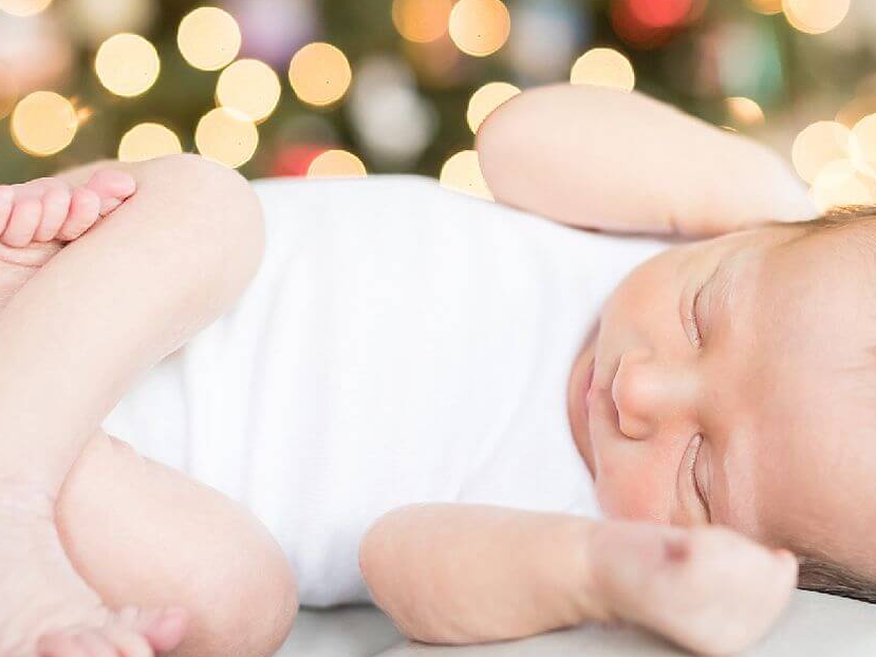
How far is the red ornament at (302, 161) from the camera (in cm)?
239.8
